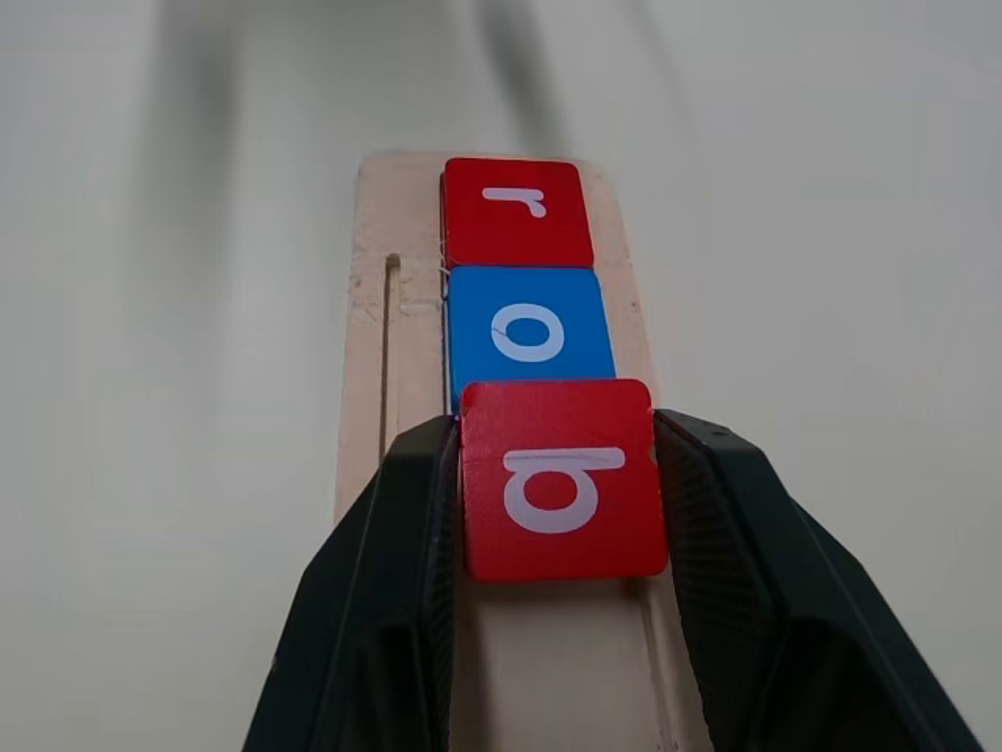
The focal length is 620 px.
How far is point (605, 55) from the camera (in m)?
0.182
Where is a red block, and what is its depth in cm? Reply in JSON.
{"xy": [561, 494], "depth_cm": 9.0}
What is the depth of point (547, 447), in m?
0.093
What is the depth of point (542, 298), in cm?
11.7
